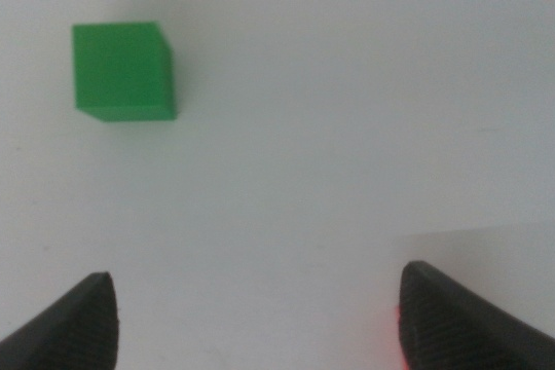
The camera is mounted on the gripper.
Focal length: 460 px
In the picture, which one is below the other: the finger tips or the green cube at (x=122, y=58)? the finger tips
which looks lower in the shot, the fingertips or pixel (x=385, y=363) pixel (x=385, y=363)
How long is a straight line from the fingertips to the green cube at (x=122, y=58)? ~19.0cm
